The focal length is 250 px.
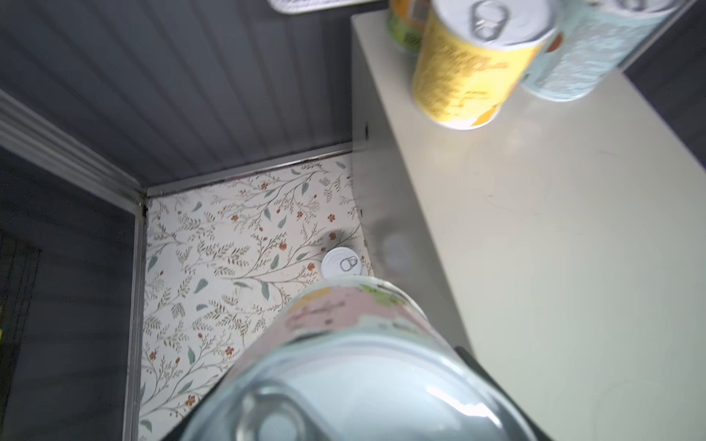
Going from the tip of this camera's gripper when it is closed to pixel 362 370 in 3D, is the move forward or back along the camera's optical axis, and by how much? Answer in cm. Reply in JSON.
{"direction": "back", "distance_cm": 3.4}

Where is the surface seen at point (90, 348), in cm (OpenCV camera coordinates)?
(-45.7, 20.7, 42.9)

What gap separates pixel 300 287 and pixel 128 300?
375 mm

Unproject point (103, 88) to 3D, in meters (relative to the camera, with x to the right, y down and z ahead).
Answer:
(-0.389, -0.193, 0.385)

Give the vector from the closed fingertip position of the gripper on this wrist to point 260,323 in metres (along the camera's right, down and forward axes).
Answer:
(-0.175, 0.132, 0.377)

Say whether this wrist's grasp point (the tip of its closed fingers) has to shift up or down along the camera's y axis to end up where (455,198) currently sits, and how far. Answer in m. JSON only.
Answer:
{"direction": "up", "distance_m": 0.065}

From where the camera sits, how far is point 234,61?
400mm

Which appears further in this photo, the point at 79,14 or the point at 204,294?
the point at 204,294

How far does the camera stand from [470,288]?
152 millimetres

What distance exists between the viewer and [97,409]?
417mm

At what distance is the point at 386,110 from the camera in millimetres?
200

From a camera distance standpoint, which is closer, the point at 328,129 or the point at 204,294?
the point at 204,294

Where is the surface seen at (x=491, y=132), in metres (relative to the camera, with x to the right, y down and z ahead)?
(0.107, -0.064, 0.193)

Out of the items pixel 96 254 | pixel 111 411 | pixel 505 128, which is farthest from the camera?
pixel 96 254

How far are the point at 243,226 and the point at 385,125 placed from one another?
0.434 metres

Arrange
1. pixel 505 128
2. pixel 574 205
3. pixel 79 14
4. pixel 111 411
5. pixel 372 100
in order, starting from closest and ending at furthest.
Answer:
pixel 574 205
pixel 505 128
pixel 372 100
pixel 79 14
pixel 111 411

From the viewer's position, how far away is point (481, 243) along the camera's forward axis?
16.2 centimetres

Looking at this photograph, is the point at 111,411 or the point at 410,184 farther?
the point at 111,411

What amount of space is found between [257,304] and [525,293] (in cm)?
45.7

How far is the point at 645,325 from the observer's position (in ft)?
0.475

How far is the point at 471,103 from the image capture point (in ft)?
0.564

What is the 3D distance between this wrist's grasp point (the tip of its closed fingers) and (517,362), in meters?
0.106

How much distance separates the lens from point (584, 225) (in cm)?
16.6

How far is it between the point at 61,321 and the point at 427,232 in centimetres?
58.4

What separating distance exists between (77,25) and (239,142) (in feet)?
0.874

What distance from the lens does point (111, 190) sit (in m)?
0.532

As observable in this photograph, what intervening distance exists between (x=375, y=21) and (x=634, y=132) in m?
0.231
